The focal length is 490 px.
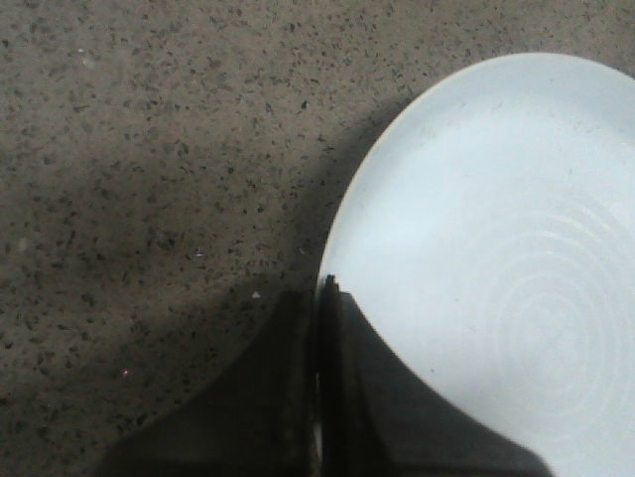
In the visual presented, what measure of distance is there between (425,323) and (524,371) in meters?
0.041

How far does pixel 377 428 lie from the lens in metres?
0.065

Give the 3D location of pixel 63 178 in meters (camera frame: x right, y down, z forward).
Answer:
(-0.072, -0.011, 0.139)

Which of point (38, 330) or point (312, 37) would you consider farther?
point (312, 37)

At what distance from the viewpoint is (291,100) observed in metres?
0.171

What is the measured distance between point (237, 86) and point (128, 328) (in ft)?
0.278

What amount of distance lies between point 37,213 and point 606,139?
206 millimetres

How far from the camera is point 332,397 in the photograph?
0.094 metres

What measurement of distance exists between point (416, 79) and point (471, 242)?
0.068 metres

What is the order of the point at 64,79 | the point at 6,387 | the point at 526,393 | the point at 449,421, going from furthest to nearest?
1. the point at 526,393
2. the point at 64,79
3. the point at 6,387
4. the point at 449,421

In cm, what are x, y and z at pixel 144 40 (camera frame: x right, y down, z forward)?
(-5.7, -5.7, 16.0)

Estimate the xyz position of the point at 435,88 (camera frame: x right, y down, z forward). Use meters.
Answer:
(0.041, -0.044, 0.170)

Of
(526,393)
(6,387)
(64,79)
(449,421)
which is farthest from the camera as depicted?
(526,393)

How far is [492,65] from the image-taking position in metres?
0.176

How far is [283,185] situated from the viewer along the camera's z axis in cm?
16.0

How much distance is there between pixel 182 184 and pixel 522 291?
12.3 centimetres

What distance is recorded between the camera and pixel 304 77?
175mm

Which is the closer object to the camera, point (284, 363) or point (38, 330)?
point (284, 363)

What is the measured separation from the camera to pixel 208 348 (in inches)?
5.43

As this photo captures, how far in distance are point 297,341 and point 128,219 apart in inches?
2.85

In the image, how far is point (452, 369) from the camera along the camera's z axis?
0.527ft

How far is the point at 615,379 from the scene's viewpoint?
0.181 metres
